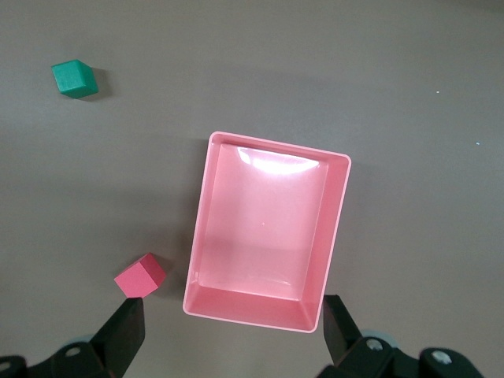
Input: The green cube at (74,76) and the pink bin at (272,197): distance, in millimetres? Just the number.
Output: 422
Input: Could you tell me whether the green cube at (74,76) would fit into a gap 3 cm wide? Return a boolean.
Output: False
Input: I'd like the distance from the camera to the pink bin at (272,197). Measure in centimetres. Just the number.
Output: 61.0
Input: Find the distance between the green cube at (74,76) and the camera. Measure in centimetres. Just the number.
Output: 53.6
